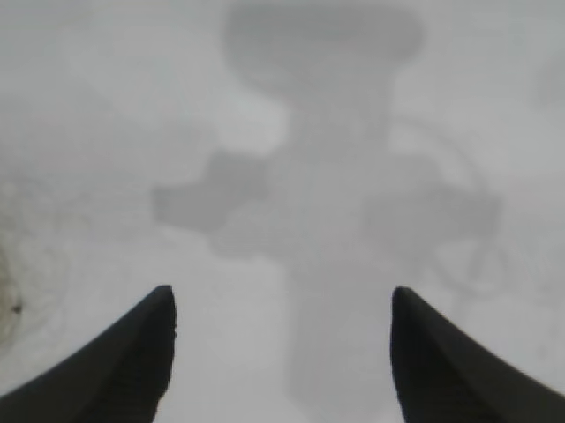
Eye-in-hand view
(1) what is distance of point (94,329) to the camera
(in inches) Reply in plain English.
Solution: Along the camera's viewing axis, point (94,329) is 9.8 inches out.
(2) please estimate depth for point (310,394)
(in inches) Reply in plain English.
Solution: Point (310,394) sits 10.2 inches from the camera.
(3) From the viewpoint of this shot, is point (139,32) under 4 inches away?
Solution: no
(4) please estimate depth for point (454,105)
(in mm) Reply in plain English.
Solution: Looking through the camera, point (454,105) is about 235 millimeters away.
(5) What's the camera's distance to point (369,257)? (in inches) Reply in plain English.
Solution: In this image, the depth of point (369,257) is roughly 9.6 inches.
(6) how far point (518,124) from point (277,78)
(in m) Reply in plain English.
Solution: Between point (518,124) and point (277,78), the distance is 0.126 meters.
